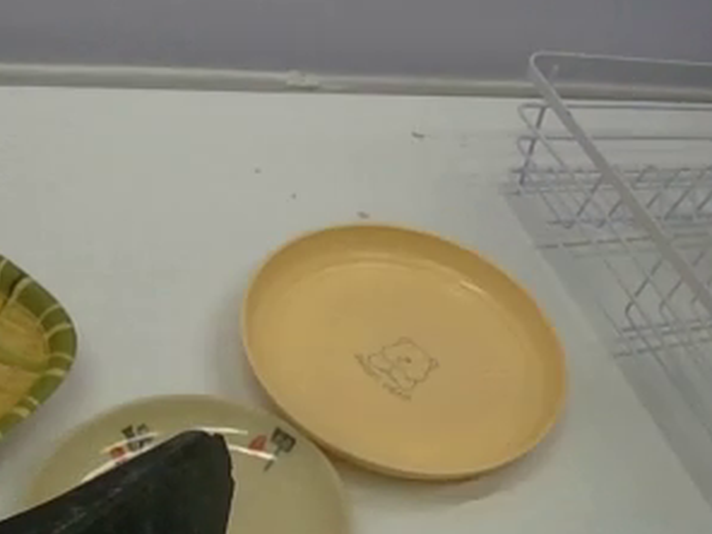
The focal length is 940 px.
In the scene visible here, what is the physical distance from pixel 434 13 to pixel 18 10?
0.313 meters

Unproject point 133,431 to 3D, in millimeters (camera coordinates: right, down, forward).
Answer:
(-109, 83, 491)

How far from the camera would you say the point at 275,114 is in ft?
2.416

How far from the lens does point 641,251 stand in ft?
2.375

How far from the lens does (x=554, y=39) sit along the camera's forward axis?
0.869 meters

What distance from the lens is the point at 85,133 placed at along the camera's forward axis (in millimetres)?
666

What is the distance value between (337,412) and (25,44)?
1.195ft

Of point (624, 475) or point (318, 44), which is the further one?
point (318, 44)

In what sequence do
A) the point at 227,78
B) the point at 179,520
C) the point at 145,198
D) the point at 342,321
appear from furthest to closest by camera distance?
the point at 227,78 > the point at 145,198 > the point at 342,321 > the point at 179,520

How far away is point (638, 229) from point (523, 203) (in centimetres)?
10.0

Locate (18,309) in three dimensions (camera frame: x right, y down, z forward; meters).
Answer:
(-0.166, 0.023, 0.508)

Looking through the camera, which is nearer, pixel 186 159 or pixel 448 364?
pixel 448 364

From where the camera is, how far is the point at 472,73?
0.864m

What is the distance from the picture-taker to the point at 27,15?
0.698 m

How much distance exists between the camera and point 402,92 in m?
0.819

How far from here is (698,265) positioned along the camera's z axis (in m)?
0.731

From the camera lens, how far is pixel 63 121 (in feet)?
2.202

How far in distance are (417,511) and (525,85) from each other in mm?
497

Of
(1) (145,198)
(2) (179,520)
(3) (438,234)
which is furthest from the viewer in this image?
(3) (438,234)

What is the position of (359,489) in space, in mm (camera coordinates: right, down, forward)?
(3, 119, 502)

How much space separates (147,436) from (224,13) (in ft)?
1.221

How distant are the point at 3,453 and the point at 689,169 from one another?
61.9cm

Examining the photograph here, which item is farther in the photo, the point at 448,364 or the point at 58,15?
the point at 58,15
